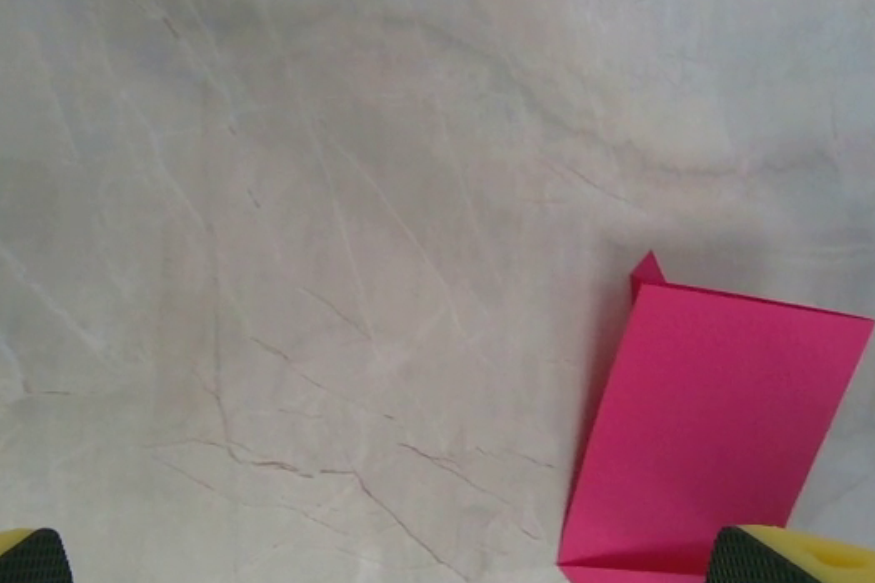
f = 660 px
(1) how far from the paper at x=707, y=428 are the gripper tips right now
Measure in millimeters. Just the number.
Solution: 168
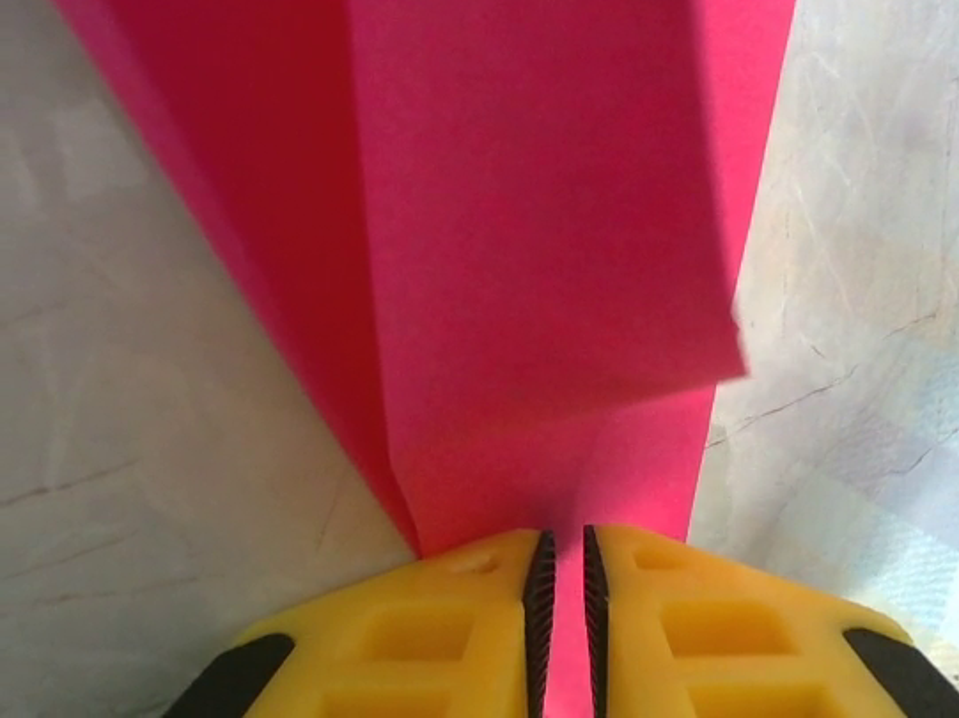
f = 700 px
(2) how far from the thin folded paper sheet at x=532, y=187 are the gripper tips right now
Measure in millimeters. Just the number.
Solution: 52
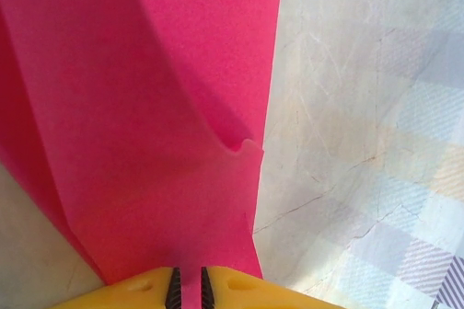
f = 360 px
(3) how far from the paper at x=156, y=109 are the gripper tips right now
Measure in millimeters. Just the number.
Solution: 48
